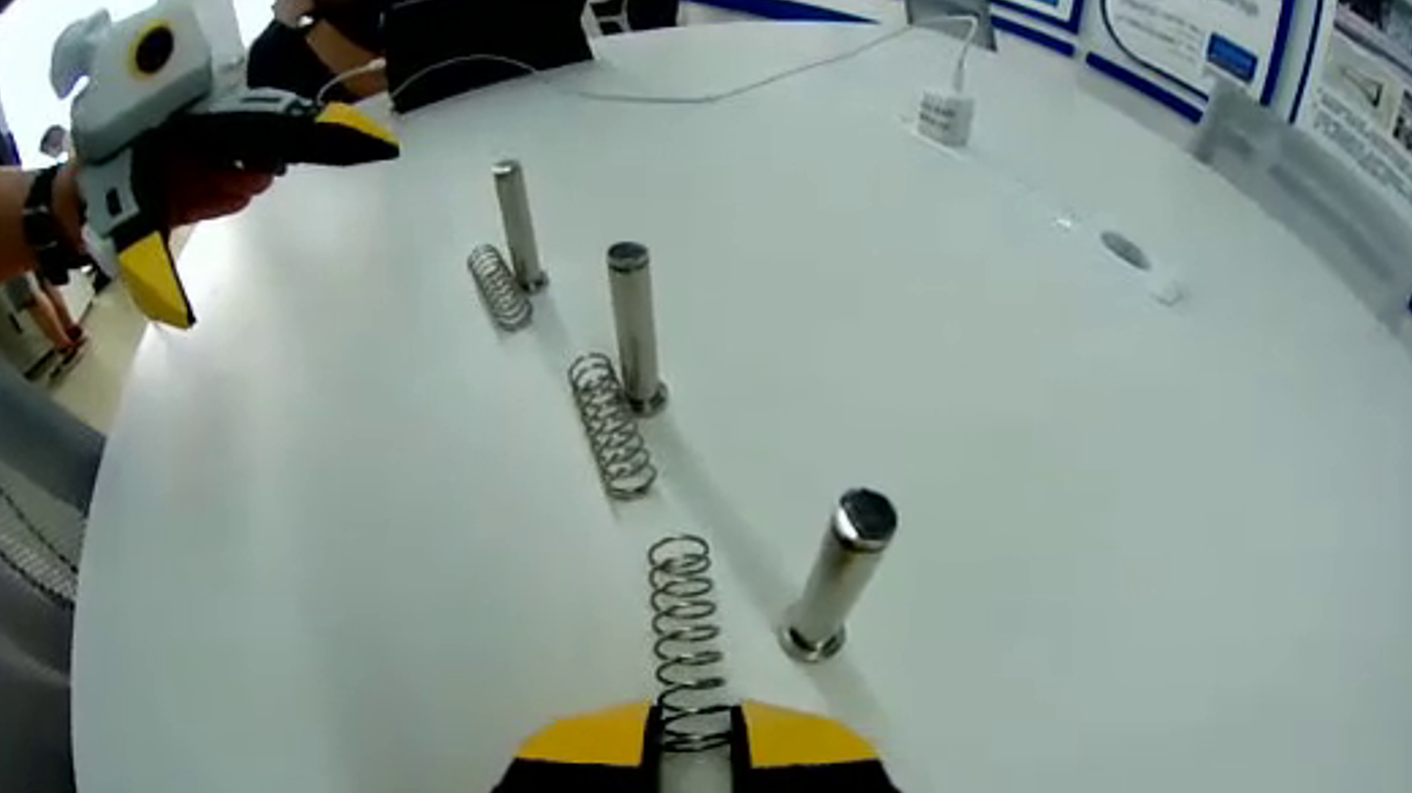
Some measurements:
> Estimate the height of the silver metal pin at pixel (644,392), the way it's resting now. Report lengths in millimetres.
57 millimetres
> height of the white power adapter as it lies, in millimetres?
40 millimetres
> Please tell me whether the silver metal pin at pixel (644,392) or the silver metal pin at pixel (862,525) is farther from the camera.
the silver metal pin at pixel (644,392)
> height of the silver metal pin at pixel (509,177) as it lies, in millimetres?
55 millimetres
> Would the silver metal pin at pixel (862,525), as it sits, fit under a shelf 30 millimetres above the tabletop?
nope
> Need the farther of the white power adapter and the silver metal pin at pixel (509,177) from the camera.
the white power adapter
